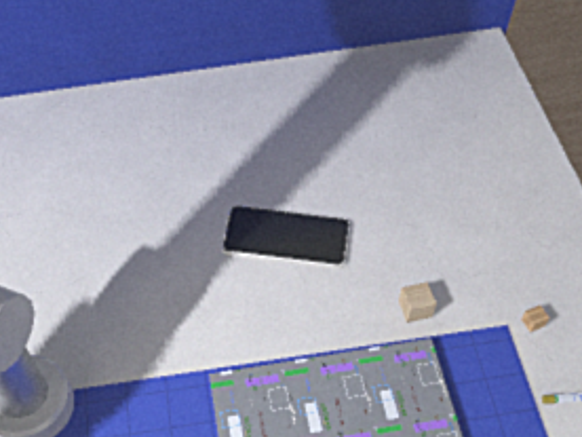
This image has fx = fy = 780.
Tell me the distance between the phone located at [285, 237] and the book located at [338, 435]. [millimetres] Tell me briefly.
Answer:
Estimated: 264 millimetres.
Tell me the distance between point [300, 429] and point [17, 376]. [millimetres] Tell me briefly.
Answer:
Estimated: 284 millimetres.
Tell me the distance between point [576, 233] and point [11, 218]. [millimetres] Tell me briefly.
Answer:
Estimated: 699 millimetres.
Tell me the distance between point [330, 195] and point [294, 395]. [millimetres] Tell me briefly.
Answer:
Estimated: 290 millimetres.
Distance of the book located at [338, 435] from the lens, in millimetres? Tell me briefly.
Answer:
The book located at [338, 435] sits about 783 millimetres away.
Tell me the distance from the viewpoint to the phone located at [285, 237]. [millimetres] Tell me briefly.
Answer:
Roughly 947 millimetres from the viewpoint.
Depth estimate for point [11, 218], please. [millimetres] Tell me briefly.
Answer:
Somewhere near 968 millimetres.
